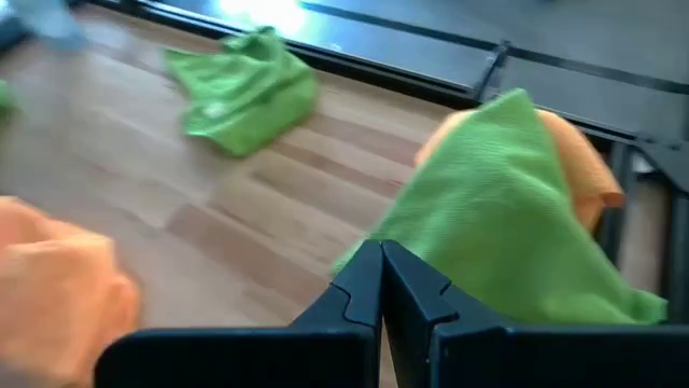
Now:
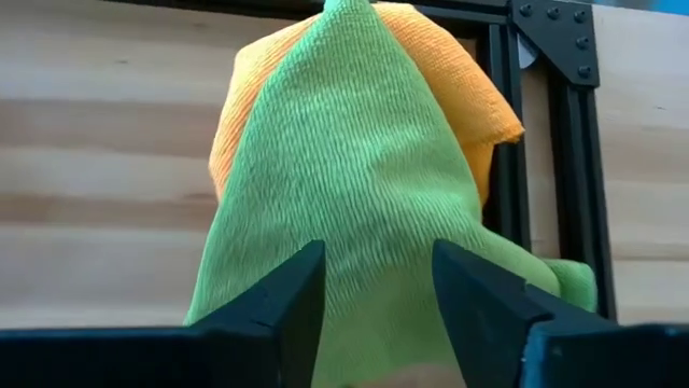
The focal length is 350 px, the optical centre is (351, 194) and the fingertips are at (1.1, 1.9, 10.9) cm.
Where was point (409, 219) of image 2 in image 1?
[521, 184]
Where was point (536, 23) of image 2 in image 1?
[657, 148]
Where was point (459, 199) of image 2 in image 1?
[554, 191]
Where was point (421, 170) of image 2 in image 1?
[535, 169]
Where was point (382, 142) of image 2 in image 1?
[516, 150]
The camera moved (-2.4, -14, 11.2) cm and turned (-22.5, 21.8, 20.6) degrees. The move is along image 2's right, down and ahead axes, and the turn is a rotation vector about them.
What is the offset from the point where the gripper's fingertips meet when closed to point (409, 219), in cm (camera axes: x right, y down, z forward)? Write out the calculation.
In image 1: (521, 184)
Lens distortion: small
Corrected for the turn = (521, 184) rotated by (22.5, -21.8, -20.6) degrees = (348, 8)
Parallax in y = 8 − 219 = -211 px
Pixels from centre = 8 − 194 = -186 px
Depth = (focal length × move down − pixels from centre × move ahead) ÷ parallax = (350 × (-14) − (-186) × 11.2) ÷ (-211) = (-4900 − (-2083.2)) ÷ (-211) = -2816.8 ÷ (-211) = 13.3 cm
Right of the camera = (x − centre x) × depth ÷ focal length = (409 − 351) × 13.3 ÷ 350 = 2.2 cm
Down from the camera = (y − centre y) × depth ÷ focal length = (219 − 194) × 13.3 ÷ 350 = 0.9 cm
Offset = (right, down, depth) − fingertips = (2.2, 0.9, 13.3) − (1.1, 1.9, 10.9) = (1.1, -1.0, 2.4) cm
If I closed now, would that point be between the fingertips? no
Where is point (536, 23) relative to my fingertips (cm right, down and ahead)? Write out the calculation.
In image 1: (657, 148)
Lens distortion: small
Corrected for the turn = (657, 148) rotated by (22.5, -21.8, -20.6) degrees = (452, -62)
Parallax in y = -62 − 23 = -85 px
Pixels from centre = -62 − 194 = -256 px
Depth = (focal length × move down − pixels from centre × move ahead) ÷ parallax = (350 × (-14) − (-256) × 11.2) ÷ (-85) = (-4900 − (-2867.2)) ÷ (-85) = -2032.8 ÷ (-85) = 23.9 cm
Right of the camera ≈ 12.8 cm
Down from the camera ≈ -11.9 cm
Offset = (right, down, depth) − fingertips = (12.8, -11.9, 23.9) − (1.1, 1.9, 10.9) = (11.7, -13.8, 13.0) cm
If I closed now, would that point be between the fingertips? no
